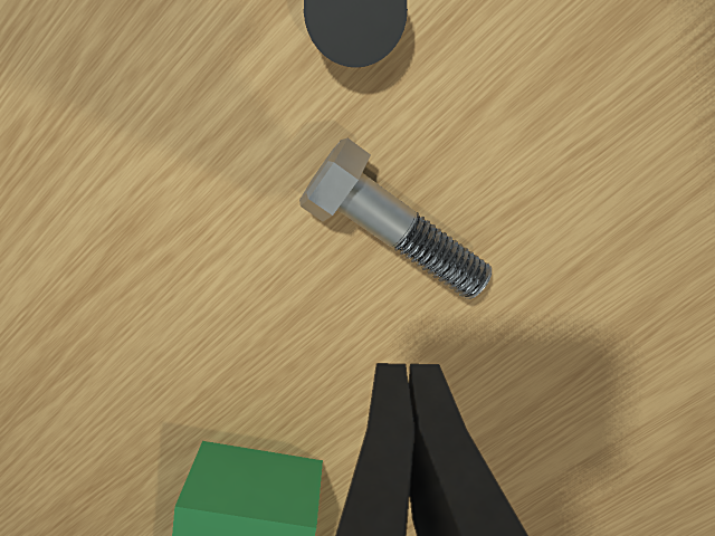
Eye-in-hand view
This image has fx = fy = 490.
Q1. Find the depth of the cap at pixel 355,29. Answer in centimetres. Roughly is fine.
A1. 15

Q2. How much distance separates the camera from the bolt at pixel 391,220, in centimetres? Roughly is fine.
A2. 16

Q3. What distance separates the cap at pixel 355,29 from the bolt at pixel 391,220, in centimetres? Roughly is fine.
A3. 6

Q4. Which would the camera see as farther away: the point at 11,309 or the point at 535,61?
A4. point at 11,309

